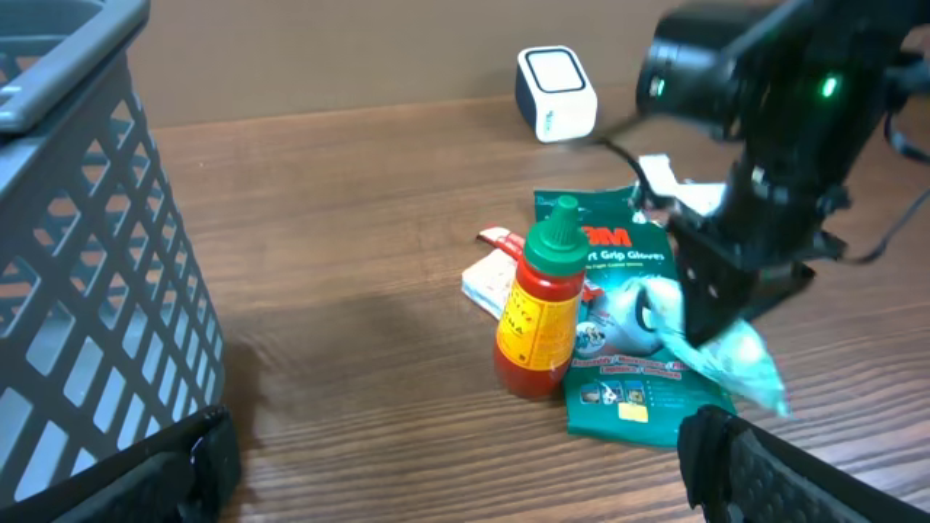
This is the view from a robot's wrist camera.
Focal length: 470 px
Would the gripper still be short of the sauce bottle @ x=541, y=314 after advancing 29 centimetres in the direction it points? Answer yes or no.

no

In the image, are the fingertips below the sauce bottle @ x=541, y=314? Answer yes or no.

yes

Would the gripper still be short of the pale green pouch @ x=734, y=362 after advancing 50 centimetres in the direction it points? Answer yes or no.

no

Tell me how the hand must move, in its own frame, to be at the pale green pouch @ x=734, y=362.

right: 193 millimetres, down: 141 millimetres, forward: 202 millimetres

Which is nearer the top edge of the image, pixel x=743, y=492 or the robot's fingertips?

the robot's fingertips

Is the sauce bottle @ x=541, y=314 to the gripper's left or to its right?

right

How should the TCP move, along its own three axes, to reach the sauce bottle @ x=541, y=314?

right: 50 millimetres, down: 97 millimetres, forward: 198 millimetres

